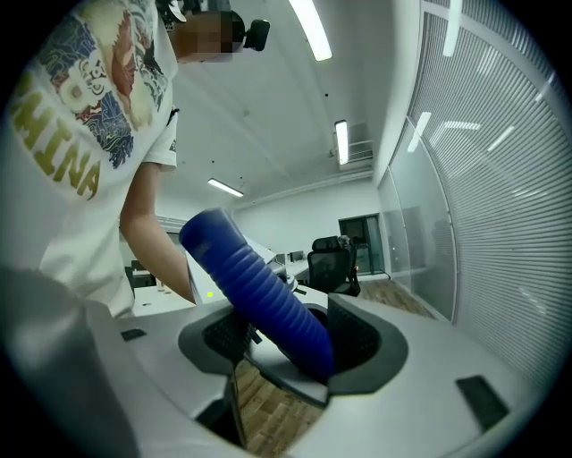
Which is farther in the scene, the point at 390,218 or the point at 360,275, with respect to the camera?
the point at 360,275

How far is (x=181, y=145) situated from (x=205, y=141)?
1.980 ft

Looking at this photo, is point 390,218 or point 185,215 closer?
point 390,218

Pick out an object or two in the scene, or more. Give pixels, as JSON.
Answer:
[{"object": "blue grip", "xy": [259, 286]}]

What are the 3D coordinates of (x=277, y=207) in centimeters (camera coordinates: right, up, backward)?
(-40.1, 75.3, -479.2)

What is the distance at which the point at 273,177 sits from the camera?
455.0 centimetres

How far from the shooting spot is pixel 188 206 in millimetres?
3596

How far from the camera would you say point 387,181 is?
2.498 metres

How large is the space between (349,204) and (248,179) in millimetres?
3465

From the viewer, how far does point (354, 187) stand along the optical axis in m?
3.899

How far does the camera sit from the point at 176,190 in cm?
328.6

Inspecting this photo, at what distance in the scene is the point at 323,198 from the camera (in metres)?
4.243

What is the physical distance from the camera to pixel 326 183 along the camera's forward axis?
4.045 metres

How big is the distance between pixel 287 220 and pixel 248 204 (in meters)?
1.742

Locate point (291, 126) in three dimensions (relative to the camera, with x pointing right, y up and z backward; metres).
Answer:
(0.073, 2.316, -2.638)

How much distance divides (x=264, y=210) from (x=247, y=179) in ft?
4.249

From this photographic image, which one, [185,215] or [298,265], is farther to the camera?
[185,215]

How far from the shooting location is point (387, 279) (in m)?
3.110
